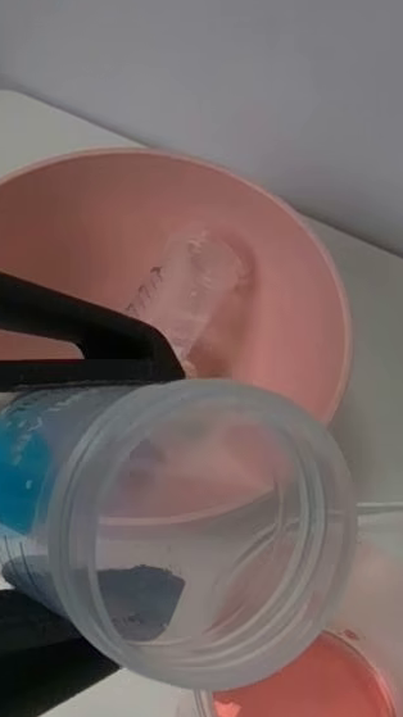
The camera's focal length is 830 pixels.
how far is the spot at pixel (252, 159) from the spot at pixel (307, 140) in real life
34 millimetres
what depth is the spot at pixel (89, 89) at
411 millimetres
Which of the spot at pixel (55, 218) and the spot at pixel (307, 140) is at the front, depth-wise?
the spot at pixel (55, 218)
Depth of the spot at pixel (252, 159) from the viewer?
396 millimetres
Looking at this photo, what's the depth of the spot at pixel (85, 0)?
369 millimetres
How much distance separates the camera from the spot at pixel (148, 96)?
397 millimetres
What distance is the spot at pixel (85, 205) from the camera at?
323 millimetres
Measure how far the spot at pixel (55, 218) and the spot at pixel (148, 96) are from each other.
107 millimetres
